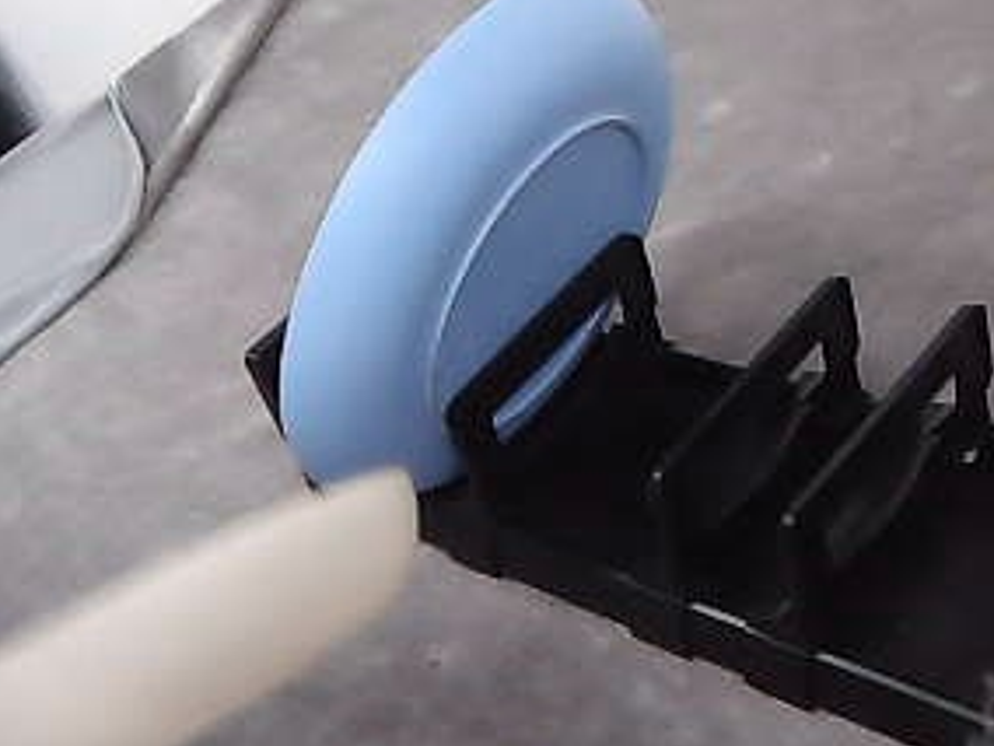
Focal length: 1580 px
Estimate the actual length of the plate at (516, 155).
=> 18.3 centimeters
